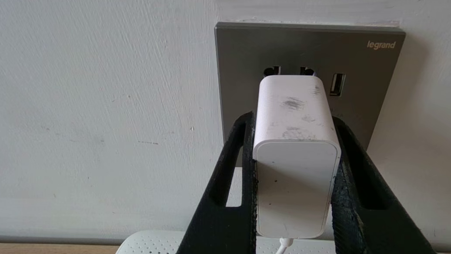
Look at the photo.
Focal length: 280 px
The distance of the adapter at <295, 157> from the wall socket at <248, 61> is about 6cm.
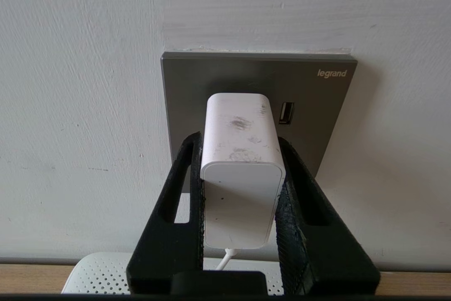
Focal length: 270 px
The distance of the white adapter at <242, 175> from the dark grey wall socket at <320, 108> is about 6cm.
